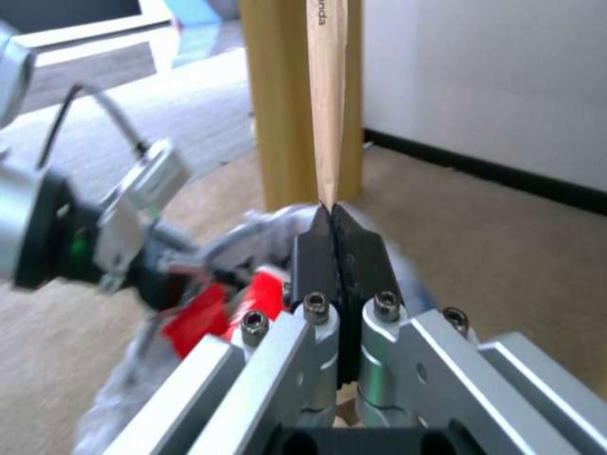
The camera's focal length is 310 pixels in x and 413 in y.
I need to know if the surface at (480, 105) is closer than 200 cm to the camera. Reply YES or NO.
YES.
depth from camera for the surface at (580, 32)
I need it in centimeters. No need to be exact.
It's roughly 76 cm from the lens.
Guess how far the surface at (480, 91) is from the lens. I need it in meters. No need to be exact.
Maybe 0.96 m.
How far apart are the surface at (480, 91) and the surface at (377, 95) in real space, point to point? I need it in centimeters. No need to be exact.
Somewhere around 38 cm.
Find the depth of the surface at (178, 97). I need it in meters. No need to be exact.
Roughly 2.37 m from the viewpoint.
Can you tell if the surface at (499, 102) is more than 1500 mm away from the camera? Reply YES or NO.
NO.
